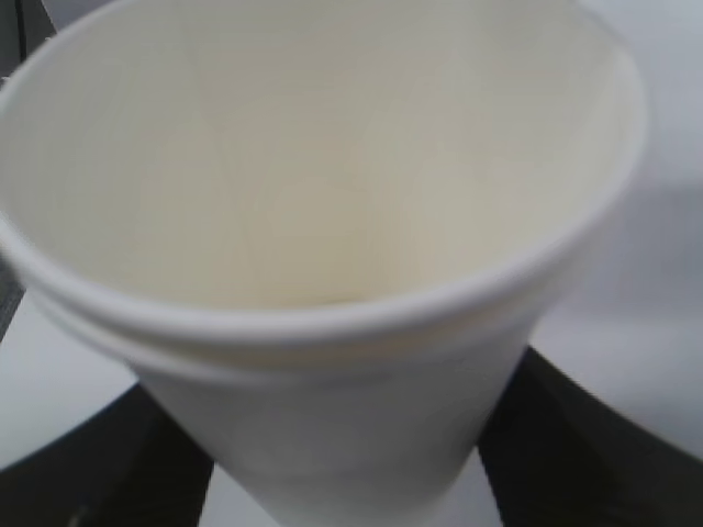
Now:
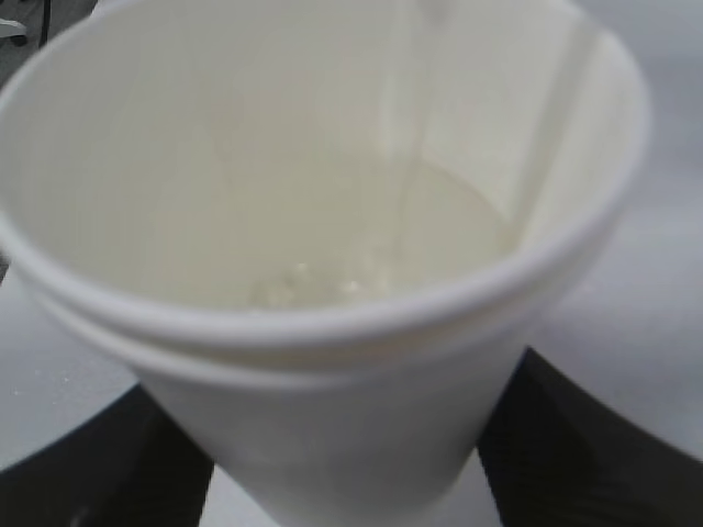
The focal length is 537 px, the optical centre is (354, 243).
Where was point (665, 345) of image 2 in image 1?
hidden
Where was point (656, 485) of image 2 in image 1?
on the gripper
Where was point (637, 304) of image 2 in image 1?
hidden
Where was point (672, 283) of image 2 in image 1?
[609, 386]
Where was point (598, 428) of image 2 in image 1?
on the gripper
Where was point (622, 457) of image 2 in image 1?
on the gripper
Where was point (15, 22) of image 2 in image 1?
out of view
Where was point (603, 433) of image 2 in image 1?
on the gripper
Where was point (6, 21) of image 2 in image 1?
out of view
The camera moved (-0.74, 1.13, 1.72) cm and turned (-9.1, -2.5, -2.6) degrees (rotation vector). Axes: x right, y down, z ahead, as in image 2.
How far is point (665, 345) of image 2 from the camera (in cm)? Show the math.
Same point in image 1: hidden, so can't triangulate
Depth ≈ 17.2 cm
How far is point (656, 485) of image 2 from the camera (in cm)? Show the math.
Same point in image 1: it moves with the camera, so can't triangulate
Depth ≈ 6.5 cm
